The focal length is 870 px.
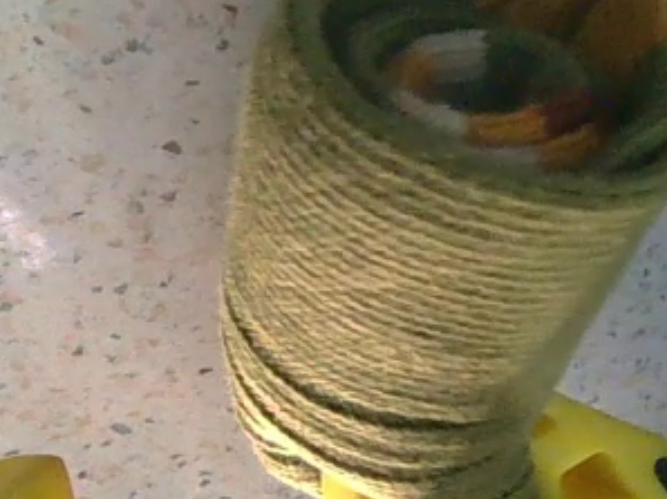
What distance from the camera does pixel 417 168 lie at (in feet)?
0.29

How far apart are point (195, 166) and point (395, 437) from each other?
0.05 meters

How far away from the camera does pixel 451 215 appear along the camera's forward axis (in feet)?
0.29

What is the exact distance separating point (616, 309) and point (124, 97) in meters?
0.13

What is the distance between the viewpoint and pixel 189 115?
0.13m

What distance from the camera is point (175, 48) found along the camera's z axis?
12.0cm

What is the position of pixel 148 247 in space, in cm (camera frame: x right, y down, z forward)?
(-3.0, -0.1, 14.3)

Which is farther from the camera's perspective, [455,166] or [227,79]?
[227,79]

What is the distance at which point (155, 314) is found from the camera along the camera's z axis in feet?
0.50

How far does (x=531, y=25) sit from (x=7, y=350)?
3.88 inches

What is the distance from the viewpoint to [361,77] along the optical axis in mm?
98

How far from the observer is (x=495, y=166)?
0.292 ft

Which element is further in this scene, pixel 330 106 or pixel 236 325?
pixel 236 325

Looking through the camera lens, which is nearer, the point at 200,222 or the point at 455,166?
the point at 455,166

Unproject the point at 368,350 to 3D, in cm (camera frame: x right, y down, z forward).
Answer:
(0.4, 1.2, 10.6)

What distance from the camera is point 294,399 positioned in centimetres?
11.6

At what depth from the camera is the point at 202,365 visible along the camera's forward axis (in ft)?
0.55

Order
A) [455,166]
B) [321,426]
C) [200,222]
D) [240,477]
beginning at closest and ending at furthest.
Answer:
[455,166]
[321,426]
[200,222]
[240,477]

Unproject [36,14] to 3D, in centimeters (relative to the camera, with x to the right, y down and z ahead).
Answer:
(-3.8, -3.0, 11.1)

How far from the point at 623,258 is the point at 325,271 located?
35 millimetres

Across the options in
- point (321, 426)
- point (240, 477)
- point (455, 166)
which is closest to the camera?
point (455, 166)

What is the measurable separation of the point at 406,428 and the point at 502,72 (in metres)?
0.05

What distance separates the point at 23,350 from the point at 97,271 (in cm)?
2.0
